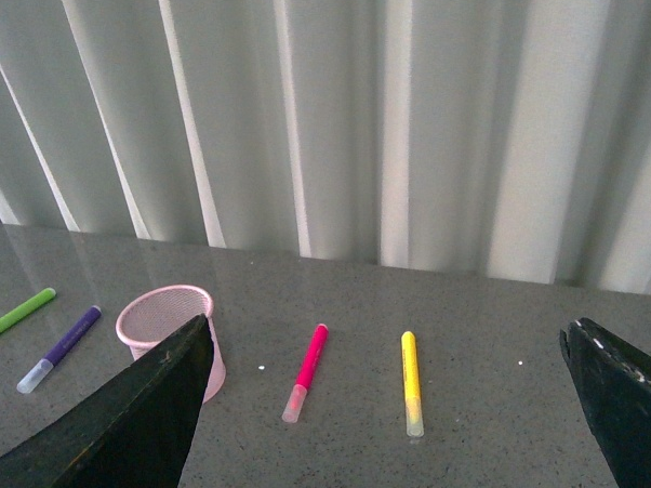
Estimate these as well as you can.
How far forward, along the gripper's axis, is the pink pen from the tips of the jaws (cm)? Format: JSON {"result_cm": 24}
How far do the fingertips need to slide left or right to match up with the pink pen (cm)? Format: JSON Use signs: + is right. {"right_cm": -5}
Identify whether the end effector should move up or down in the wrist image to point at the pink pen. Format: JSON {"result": "down"}
